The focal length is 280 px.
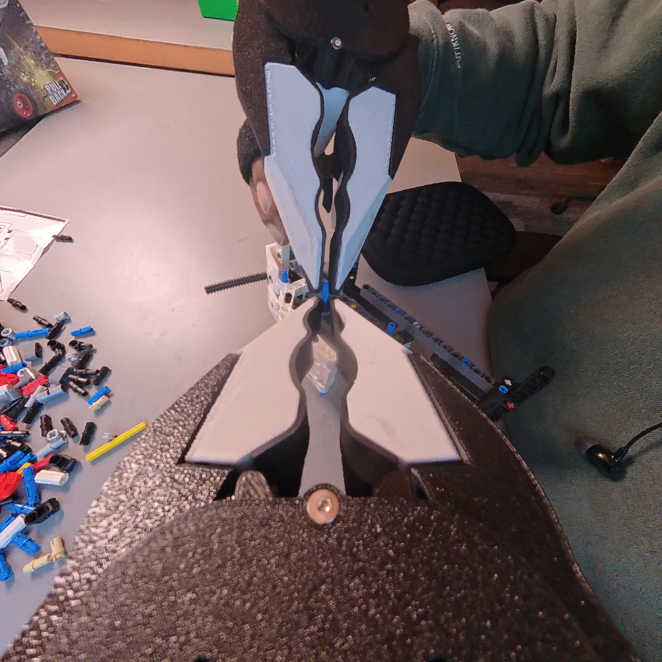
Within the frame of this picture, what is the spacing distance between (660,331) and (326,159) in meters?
0.208

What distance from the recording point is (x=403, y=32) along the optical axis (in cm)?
13.4

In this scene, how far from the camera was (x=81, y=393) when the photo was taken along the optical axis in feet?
0.694

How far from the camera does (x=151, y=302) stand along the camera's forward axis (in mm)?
259

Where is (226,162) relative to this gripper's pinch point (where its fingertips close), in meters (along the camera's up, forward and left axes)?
(0.207, 0.213, 0.138)

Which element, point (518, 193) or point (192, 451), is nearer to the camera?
point (192, 451)

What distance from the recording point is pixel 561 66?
0.774 ft

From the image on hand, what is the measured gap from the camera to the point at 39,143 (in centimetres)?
35.5

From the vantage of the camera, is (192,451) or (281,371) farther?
(281,371)

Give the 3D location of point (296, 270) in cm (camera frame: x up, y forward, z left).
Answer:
(4.6, 20.8, 2.6)

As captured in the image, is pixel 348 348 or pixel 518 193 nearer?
pixel 348 348

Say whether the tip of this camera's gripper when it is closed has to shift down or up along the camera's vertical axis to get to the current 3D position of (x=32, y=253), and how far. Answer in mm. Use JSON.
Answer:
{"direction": "up", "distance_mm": 61}

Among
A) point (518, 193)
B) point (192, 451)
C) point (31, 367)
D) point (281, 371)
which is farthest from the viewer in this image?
point (518, 193)

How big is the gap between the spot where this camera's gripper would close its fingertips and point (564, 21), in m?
0.317

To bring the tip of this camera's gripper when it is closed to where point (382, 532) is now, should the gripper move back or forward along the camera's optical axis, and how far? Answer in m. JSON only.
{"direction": "back", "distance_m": 0.104}

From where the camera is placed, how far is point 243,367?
9.0cm

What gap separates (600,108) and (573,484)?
0.301 meters

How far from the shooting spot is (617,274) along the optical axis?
165 millimetres

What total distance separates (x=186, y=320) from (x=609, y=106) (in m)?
0.403

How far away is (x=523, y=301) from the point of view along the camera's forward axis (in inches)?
9.11

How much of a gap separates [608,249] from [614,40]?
0.175m

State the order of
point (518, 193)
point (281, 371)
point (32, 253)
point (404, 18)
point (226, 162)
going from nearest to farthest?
point (281, 371) < point (404, 18) < point (32, 253) < point (226, 162) < point (518, 193)

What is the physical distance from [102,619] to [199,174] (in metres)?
0.412

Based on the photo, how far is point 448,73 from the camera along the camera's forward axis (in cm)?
22.0

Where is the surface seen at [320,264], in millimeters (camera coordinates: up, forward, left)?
(32, 136, 5)

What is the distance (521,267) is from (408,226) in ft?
0.687

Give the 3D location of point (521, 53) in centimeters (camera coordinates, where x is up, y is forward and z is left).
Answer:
(23.0, 23.0, -15.8)
